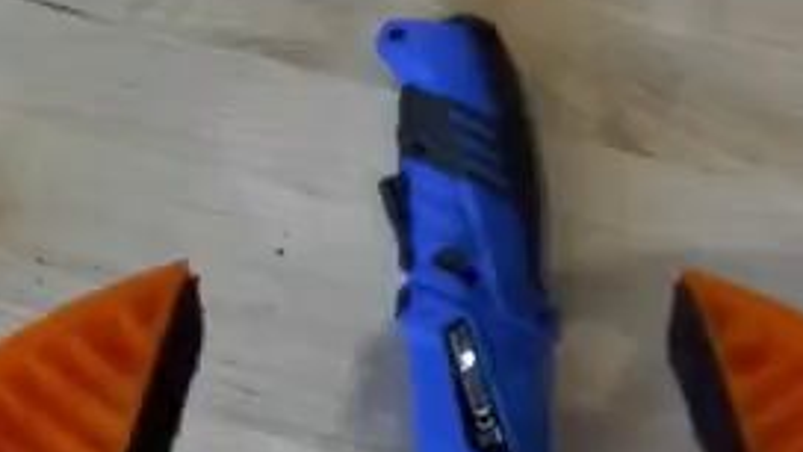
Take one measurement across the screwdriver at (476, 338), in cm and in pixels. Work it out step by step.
Physical span ≈ 5.1 cm
Endpoints: (405, 347), (555, 329)
Span in pixels = √((555 - 405)² + (347 - 329)²) = 151 px
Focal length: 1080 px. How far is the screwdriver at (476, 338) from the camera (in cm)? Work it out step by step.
Depth = focal length · physical span / span in pixels = 1080 · 5.1 / 151 = 36.5 cm
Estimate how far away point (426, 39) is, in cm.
37.2
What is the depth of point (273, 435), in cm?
40.5
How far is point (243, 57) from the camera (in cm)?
41.3
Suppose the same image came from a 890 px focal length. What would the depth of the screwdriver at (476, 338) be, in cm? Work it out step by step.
Depth = focal length · physical span / span in pixels = 890 · 5.1 / 151 = 30.1 cm
